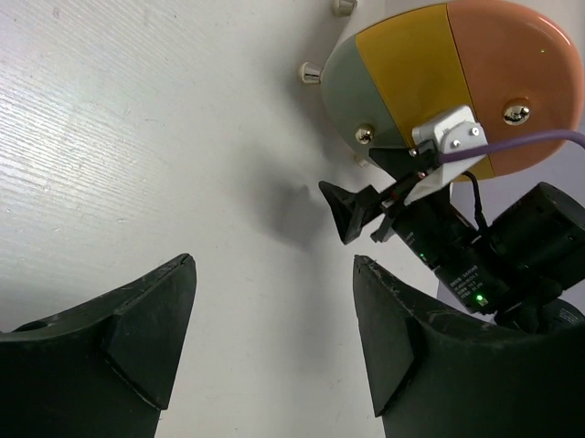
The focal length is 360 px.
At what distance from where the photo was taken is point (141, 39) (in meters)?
0.276

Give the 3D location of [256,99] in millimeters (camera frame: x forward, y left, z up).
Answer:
(366, 30, 125)

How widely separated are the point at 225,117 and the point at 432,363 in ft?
1.023

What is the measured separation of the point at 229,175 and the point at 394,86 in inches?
7.06

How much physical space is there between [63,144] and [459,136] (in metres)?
0.280

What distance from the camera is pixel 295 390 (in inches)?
16.93

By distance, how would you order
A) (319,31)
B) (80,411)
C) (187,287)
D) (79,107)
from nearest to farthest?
(80,411) < (187,287) < (79,107) < (319,31)

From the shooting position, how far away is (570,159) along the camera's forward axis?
0.743 metres

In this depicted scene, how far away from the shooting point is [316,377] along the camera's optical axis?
459 millimetres

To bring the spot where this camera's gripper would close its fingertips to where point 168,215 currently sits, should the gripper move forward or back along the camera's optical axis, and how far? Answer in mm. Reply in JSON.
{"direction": "forward", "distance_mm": 151}

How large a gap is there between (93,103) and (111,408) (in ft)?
0.774

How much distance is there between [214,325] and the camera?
338 millimetres

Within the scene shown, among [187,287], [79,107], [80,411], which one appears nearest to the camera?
[80,411]

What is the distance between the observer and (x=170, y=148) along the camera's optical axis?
0.981ft

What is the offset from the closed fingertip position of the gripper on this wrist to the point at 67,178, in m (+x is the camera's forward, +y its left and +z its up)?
(0.094, 0.144, 0.047)

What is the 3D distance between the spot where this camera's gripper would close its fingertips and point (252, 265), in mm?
226

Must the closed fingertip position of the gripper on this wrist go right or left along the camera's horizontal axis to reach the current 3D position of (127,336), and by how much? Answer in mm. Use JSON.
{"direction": "left", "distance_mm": 33}

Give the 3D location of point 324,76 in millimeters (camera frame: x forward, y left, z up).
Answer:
(371, -41, 152)

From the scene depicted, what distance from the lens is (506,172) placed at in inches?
15.16

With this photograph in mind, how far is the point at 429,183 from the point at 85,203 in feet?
0.854

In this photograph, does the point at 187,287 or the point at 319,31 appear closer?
the point at 187,287

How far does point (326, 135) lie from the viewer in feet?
1.498

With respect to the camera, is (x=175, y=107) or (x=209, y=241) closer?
(x=175, y=107)

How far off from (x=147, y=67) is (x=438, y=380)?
298 mm

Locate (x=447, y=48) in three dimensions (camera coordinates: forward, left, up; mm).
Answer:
(292, -133, 143)

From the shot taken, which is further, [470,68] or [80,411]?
[470,68]

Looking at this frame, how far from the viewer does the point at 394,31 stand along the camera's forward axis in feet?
0.981
